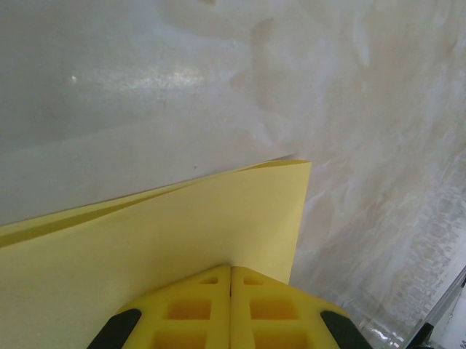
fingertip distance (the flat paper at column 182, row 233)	2.9 cm.
